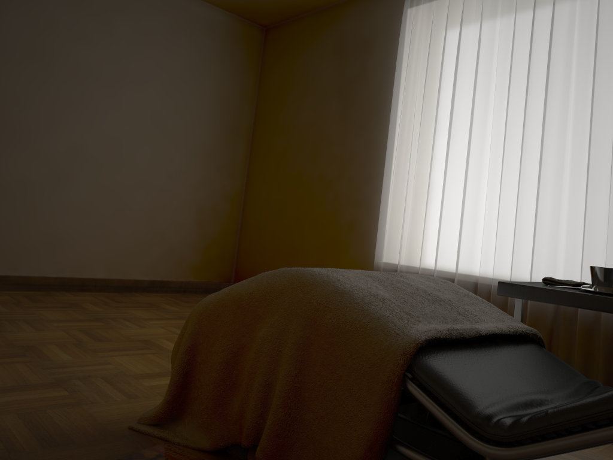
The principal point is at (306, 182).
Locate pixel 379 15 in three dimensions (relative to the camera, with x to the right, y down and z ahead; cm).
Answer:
(54, -123, 389)

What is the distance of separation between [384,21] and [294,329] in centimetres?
310

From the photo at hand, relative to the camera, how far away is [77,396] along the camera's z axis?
5.52 ft

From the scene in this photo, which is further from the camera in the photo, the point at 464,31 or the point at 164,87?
the point at 164,87

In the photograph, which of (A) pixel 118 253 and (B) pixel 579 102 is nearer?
(B) pixel 579 102

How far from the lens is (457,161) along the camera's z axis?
312cm

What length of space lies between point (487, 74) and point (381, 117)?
2.88 feet

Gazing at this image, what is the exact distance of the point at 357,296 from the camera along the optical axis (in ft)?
3.83

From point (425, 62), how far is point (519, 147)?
883mm

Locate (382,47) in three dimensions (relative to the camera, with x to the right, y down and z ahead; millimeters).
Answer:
(551, -973, 3820)

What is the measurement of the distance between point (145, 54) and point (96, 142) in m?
0.81

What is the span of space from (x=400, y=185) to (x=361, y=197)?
16.5 inches

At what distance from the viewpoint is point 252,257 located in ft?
15.0

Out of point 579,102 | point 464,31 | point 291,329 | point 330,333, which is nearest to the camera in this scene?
point 330,333

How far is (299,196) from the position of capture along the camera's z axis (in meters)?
4.25

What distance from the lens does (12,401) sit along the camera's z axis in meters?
1.58

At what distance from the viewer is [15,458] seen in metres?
1.23

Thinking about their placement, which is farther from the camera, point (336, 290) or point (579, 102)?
point (579, 102)

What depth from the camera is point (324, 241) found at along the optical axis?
395 centimetres

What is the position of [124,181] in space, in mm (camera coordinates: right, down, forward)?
(-1404, -5, 4074)

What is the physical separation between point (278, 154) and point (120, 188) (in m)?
1.31

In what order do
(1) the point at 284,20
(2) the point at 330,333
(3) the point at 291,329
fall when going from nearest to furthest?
(2) the point at 330,333 < (3) the point at 291,329 < (1) the point at 284,20

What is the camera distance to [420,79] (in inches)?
134
